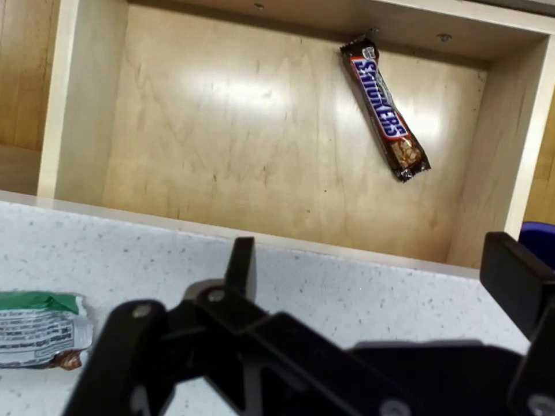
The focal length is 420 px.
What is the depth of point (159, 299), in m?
0.261
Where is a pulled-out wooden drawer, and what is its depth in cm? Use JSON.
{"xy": [240, 156], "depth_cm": 40.8}
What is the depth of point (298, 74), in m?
0.401
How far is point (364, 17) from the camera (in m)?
0.339
